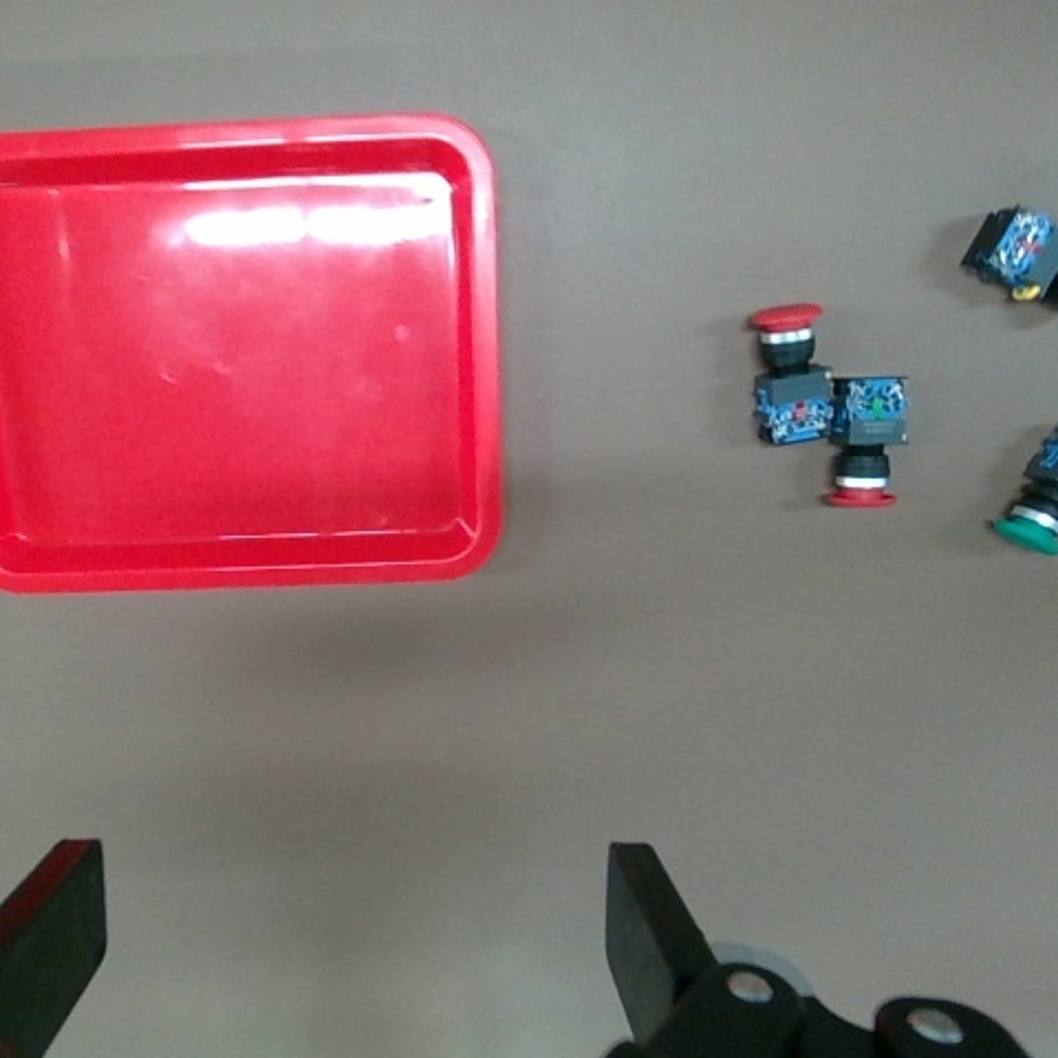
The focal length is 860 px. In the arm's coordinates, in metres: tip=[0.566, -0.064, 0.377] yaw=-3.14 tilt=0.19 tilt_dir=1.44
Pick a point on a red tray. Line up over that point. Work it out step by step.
Red tray: at (199, 139)
Spot straight below the gripper: (410, 473)
Offset right in the picture ≈ -0.111 m
Offset up in the picture ≈ 0.191 m
Picture right, in the arm's axes = (cos(yaw), sin(yaw)) = (cos(-3.14), sin(-3.14)) = (-1.000, -0.002)
Picture up, in the arm's axes = (-sin(yaw), cos(yaw)) = (0.002, -1.000)
Move = offset right × picture right + offset up × picture up = -0.111 × (-1.000, -0.002) + 0.191 × (0.002, -1.000) = (0.111, -0.191) m
Target = tip + move = (0.566, -0.064) + (0.111, -0.191) = (0.677, -0.255) m
Length of the move = √(0.111² + (-0.191)²) = 0.221 m
Lined up to begin with (within 0.02 m)? 0.221 ≥ 0.02, so no
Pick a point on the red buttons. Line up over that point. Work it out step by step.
Red buttons: at (792, 375)
Spot straight below the gripper: (410, 473)
Offset right in the picture ≈ 0.222 m
Offset up in the picture ≈ 0.059 m
Picture right, in the arm's axes = (cos(yaw), sin(yaw)) = (cos(-3.14), sin(-3.14)) = (-1.000, -0.002)
Picture up, in the arm's axes = (-sin(yaw), cos(yaw)) = (0.002, -1.000)
Move = offset right × picture right + offset up × picture up = 0.222 × (-1.000, -0.002) + 0.059 × (0.002, -1.000) = (-0.222, -0.059) m
Target = tip + move = (0.566, -0.064) + (-0.222, -0.059) = (0.344, -0.123) m
Length of the move = √((-0.222)² + (-0.059)²) = 0.230 m
Lined up to begin with (within 0.02 m)? 0.230 ≥ 0.02, so no
